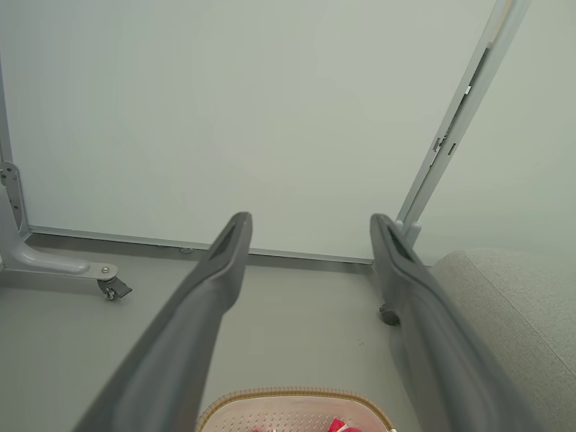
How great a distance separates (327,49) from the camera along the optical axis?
1.974 ft

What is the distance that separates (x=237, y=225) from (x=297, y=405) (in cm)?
47.2

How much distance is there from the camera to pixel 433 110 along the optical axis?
70.9cm

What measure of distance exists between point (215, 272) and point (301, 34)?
0.63 m

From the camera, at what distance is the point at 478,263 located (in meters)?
0.57

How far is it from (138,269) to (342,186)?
57.8 centimetres

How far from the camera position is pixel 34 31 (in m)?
0.51

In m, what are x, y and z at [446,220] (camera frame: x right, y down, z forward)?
(0.503, 0.015, 0.907)

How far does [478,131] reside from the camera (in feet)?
2.49

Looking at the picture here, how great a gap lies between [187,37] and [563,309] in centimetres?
82.5

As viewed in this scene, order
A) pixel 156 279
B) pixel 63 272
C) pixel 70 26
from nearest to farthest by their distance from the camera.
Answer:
1. pixel 70 26
2. pixel 63 272
3. pixel 156 279

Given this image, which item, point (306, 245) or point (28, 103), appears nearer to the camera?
point (28, 103)

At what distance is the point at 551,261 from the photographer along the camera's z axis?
23.49 inches

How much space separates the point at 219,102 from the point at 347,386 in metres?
0.67

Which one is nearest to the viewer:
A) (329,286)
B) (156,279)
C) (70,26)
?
(70,26)

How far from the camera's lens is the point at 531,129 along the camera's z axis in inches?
30.66

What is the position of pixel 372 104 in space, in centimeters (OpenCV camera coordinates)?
(20.0, -26.3, 67.9)

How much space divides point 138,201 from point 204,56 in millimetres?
366

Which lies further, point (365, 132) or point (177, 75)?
point (365, 132)

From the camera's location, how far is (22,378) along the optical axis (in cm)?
51.0

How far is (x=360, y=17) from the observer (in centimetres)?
57.9

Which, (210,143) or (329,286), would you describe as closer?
(210,143)

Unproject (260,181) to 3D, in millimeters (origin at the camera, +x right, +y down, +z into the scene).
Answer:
(-68, -86, 737)
